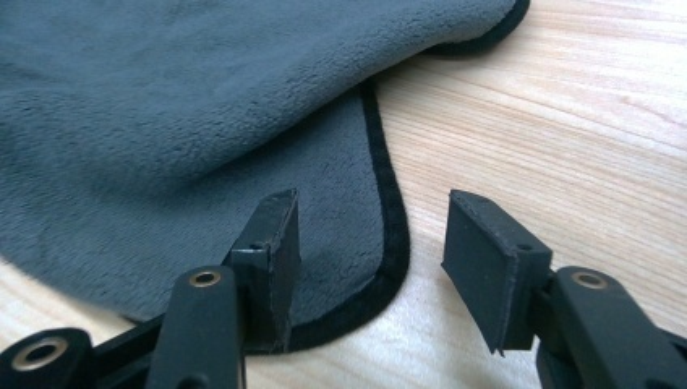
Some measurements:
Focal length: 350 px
Is the point at x=302, y=321 nearer to the camera than the point at x=352, y=123, or the other way round? Answer: The point at x=302, y=321.
How far into the scene is the point at x=188, y=73, counting from the camera? Round it. Answer: About 18 cm.
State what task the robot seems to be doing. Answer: grasping or folding a cloth
From where the camera sits, does the cloth seen at x=162, y=122 lie nearer than the point at x=514, y=57? (Y/N) Answer: Y.
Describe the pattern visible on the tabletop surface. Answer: light wood grain
What depth would a depth sensor at the camera report for the point at x=394, y=161? Round it. Answer: About 14 cm.
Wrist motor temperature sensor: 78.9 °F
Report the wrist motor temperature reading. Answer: 78.9 °F
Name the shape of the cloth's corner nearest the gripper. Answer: rounded
